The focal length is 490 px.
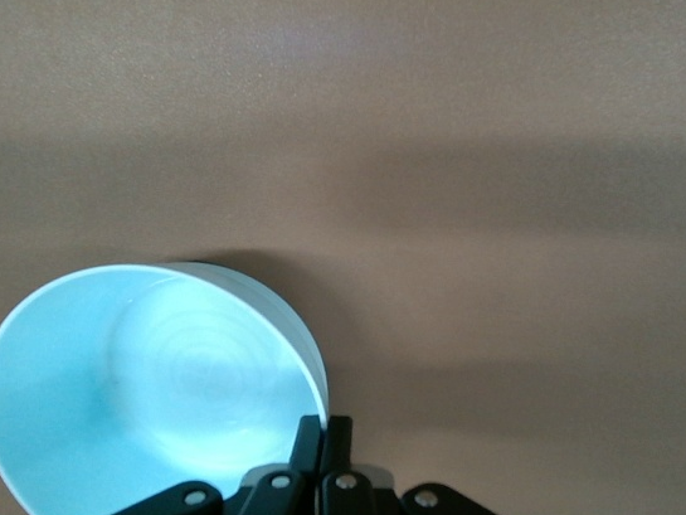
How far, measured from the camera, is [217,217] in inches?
6.97

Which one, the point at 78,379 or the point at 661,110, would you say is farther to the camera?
the point at 78,379

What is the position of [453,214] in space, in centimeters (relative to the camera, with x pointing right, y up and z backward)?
(3.9, 1.5, -17.0)

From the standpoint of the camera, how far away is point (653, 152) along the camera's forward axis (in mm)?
160

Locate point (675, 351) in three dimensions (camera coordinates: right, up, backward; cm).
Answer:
(12.4, -3.5, -17.5)

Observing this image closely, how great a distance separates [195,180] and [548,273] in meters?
0.130

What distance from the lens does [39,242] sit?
18.5cm

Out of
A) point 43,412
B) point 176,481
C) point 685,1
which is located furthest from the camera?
point 176,481

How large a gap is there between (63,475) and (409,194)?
0.507 feet

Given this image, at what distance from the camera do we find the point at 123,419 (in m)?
0.194

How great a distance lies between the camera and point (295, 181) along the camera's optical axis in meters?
0.171

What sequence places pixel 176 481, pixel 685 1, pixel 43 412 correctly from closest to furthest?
pixel 685 1
pixel 43 412
pixel 176 481

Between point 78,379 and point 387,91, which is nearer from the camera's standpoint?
point 387,91

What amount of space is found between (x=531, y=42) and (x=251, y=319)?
5.33 inches

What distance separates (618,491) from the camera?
0.626 feet

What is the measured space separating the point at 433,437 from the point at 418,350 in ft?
0.127

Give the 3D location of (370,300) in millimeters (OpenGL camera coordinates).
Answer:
(10, -16, -180)

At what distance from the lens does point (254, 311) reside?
14.7 centimetres

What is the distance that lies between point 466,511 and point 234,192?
0.124 meters

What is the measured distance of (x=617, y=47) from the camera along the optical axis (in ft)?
0.503

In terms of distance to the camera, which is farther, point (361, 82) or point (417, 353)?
point (417, 353)

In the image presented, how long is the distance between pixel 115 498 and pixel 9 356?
6.3cm

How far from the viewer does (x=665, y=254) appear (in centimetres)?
16.7
